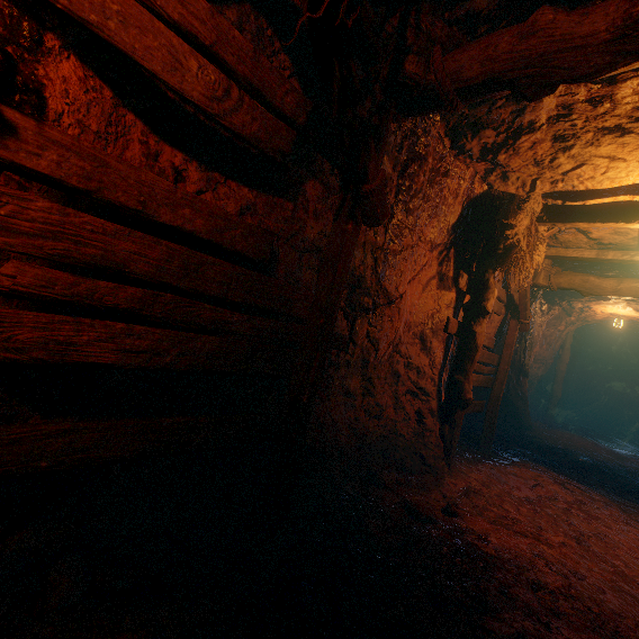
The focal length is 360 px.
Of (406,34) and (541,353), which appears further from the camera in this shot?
(541,353)

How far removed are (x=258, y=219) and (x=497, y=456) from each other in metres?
7.39

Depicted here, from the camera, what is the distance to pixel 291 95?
2.43 metres

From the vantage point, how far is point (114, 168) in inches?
68.1

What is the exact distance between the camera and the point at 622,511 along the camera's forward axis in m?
5.91

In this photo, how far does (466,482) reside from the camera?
5.22 metres

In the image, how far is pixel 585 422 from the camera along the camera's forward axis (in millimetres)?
17696

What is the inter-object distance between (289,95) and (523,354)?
10.6 meters

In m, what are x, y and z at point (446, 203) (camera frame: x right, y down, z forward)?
(1.78, -1.64, 5.05)

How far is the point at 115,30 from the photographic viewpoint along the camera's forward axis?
1635mm

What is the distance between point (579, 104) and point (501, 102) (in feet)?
2.30

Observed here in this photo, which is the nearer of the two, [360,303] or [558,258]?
[360,303]

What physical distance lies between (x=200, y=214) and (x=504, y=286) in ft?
22.9

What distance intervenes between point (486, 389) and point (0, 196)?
10.1 metres

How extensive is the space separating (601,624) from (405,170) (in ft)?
14.5

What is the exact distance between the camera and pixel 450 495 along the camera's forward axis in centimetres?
479

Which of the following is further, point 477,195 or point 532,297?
point 532,297

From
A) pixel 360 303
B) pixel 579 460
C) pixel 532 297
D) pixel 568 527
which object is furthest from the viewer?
pixel 532 297

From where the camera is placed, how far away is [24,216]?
5.02ft

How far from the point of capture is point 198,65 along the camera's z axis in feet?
6.36

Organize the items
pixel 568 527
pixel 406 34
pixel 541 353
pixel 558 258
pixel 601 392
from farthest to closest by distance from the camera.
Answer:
1. pixel 601 392
2. pixel 541 353
3. pixel 558 258
4. pixel 568 527
5. pixel 406 34

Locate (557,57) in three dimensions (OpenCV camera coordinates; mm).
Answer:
(1440, -1583, 2158)

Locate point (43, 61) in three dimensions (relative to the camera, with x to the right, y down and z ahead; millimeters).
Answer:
(-1207, -1129, 1575)
